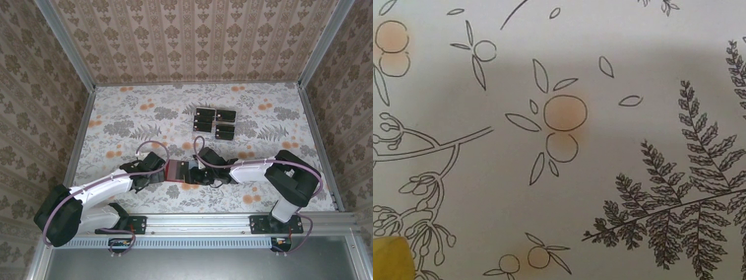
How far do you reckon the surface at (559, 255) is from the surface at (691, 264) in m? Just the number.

0.039

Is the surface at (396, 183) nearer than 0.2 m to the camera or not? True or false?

True.

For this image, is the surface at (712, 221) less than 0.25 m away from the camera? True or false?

True.

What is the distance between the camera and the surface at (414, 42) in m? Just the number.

0.118

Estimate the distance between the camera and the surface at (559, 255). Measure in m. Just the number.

0.116

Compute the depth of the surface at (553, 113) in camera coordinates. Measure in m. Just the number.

0.114

